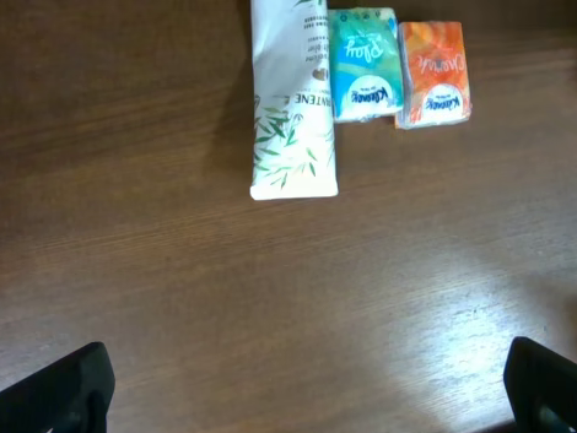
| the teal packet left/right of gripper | Right. |
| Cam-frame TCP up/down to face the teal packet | Up. |
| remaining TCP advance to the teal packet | 0.22 m. |
